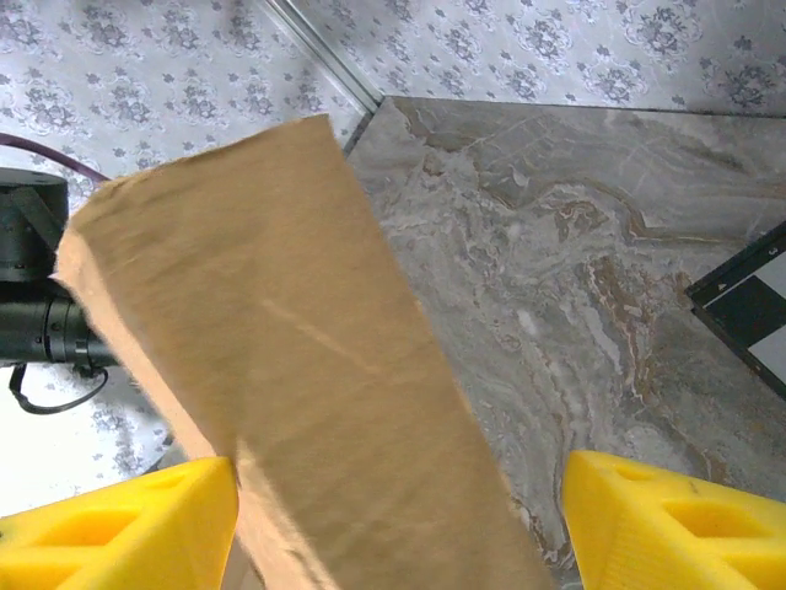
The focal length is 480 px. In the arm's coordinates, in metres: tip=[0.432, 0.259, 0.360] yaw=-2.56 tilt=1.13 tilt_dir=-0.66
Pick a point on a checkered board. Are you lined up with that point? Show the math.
Checkered board: pixel (738, 300)
Where the gripper would land if it went straight down: (439, 489)
Offset right in the image ≈ 0.093 m
Offset up in the image ≈ 0.156 m
Image right, in the arm's axes = (cos(yaw), sin(yaw)) = (cos(-2.56), sin(-2.56)) = (-0.836, -0.549)
Image up, in the arm's axes = (-sin(yaw), cos(yaw)) = (0.549, -0.836)
Move = offset right · image right + offset up · image up = 0.093 · (-0.836, -0.549) + 0.156 · (0.549, -0.836) = (0.008, -0.181) m
Goal = tip + move = (0.432, 0.259) + (0.008, -0.181) = (0.440, 0.078) m
Length of the move = √(0.008² + (-0.181)²) = 0.181 m
Lined up (within 0.02 m)? 0.181 ≥ 0.02, so no
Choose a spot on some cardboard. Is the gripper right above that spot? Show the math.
Cardboard: pixel (233, 269)
Where the gripper would land if it went straight down: (439, 489)
Offset right in the image ≈ -0.015 m
Offset up in the image ≈ 0.035 m
Image right, in the arm's axes = (cos(yaw), sin(yaw)) = (cos(-2.56), sin(-2.56)) = (-0.836, -0.549)
Image up, in the arm's axes = (-sin(yaw), cos(yaw)) = (0.549, -0.836)
Move = offset right · image right + offset up · image up = -0.015 · (-0.836, -0.549) + 0.035 · (0.549, -0.836) = (0.032, -0.021) m
Goal = tip + move = (0.432, 0.259) + (0.032, -0.021) = (0.464, 0.238) m
Length of the move = √(0.032² + (-0.021)²) = 0.038 m
Lined up (within 0.02 m)? 0.038 ≥ 0.02, so no
